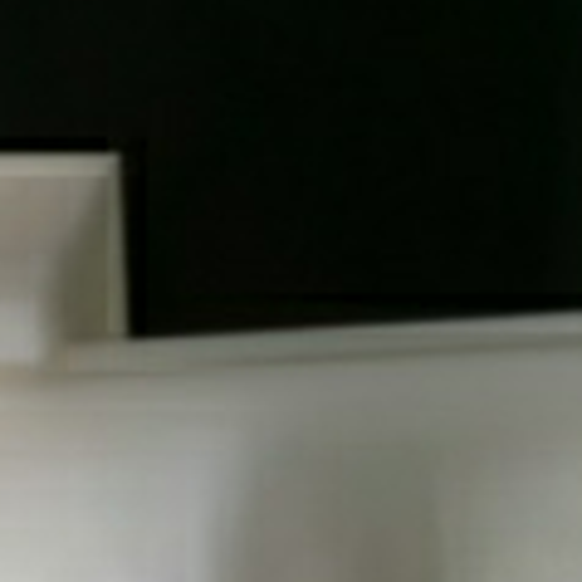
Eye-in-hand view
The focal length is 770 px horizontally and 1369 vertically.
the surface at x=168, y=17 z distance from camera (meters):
0.13
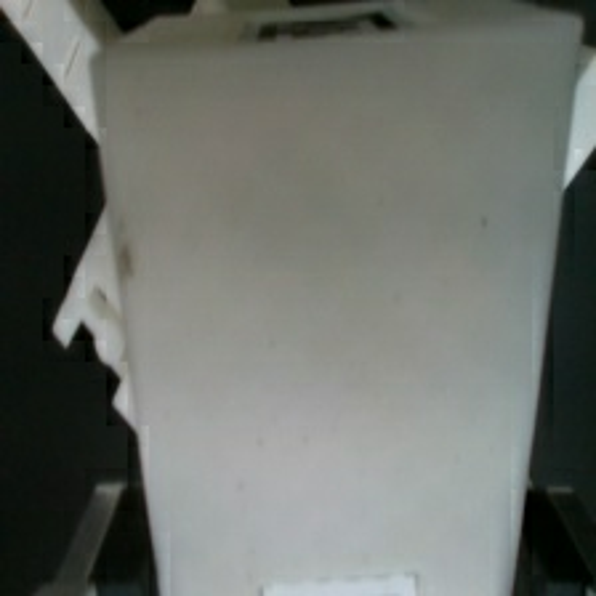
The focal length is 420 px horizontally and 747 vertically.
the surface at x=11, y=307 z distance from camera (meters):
0.22
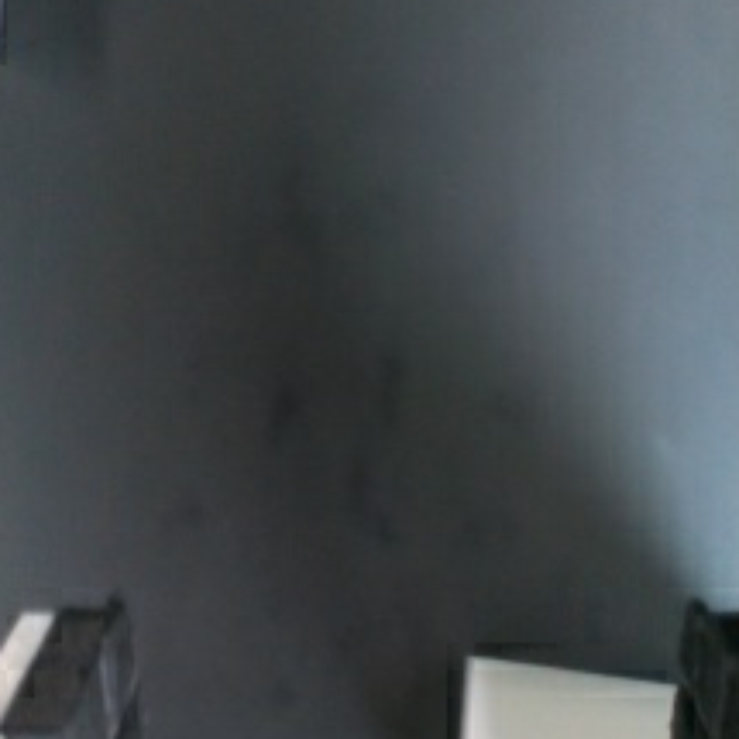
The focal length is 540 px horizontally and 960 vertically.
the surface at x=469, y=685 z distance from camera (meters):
0.21
